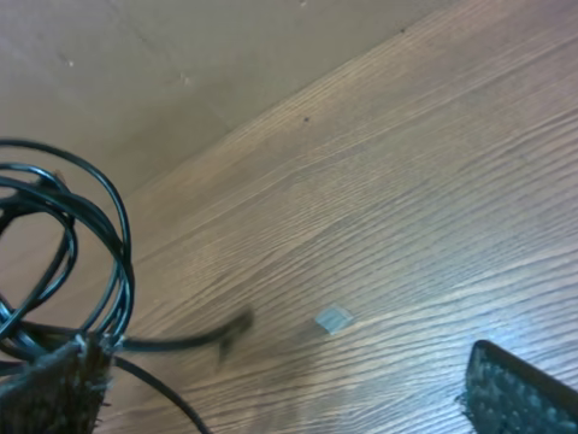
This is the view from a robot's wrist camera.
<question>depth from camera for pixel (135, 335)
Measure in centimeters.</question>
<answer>52.2cm</answer>
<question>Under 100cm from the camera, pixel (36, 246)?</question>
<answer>Yes</answer>
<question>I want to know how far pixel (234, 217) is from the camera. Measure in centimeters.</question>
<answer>53.6cm</answer>
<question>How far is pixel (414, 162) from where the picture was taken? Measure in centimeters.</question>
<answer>43.2cm</answer>
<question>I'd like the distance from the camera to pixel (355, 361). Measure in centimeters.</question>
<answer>36.1cm</answer>
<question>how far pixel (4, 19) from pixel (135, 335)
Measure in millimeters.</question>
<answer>417mm</answer>
